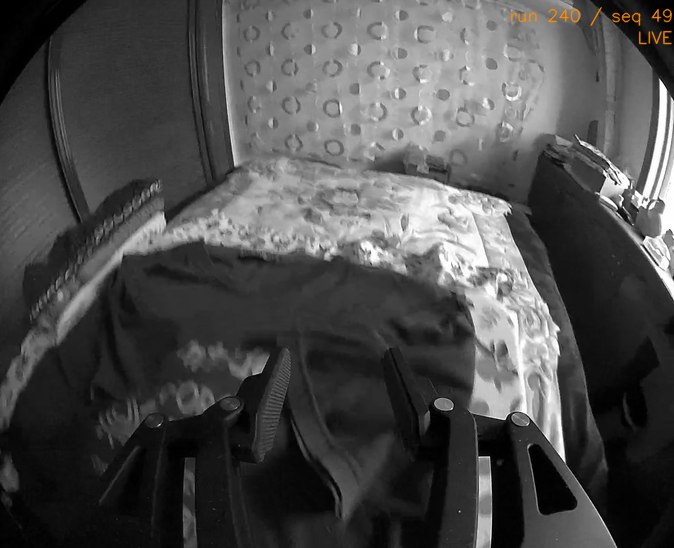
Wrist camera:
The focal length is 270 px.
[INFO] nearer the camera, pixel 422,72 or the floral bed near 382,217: The floral bed near 382,217.
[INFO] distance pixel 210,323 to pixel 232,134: 221 centimeters.
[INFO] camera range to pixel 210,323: 24 centimeters.
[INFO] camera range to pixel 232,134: 192 centimeters.
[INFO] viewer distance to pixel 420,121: 154 centimeters.
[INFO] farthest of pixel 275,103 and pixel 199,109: Pixel 275,103.
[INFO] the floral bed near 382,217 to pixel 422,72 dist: 124 centimeters.
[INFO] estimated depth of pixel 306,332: 23 centimeters.
